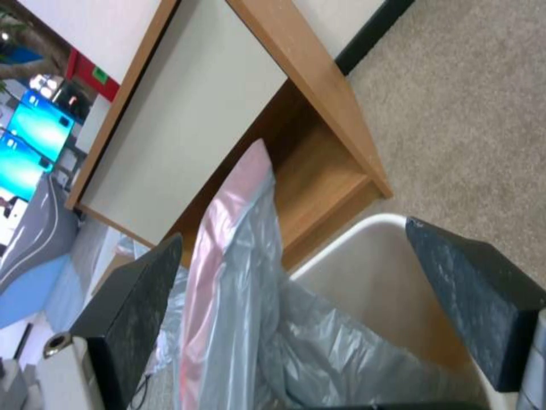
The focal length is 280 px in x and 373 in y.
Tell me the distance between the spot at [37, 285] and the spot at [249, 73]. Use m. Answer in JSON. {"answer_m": 5.383}
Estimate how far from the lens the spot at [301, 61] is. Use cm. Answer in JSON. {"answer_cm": 43.2}
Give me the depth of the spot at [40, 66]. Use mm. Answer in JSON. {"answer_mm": 1052}
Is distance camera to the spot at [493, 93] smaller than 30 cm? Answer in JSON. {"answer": false}
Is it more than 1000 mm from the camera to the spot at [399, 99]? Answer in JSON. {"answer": false}
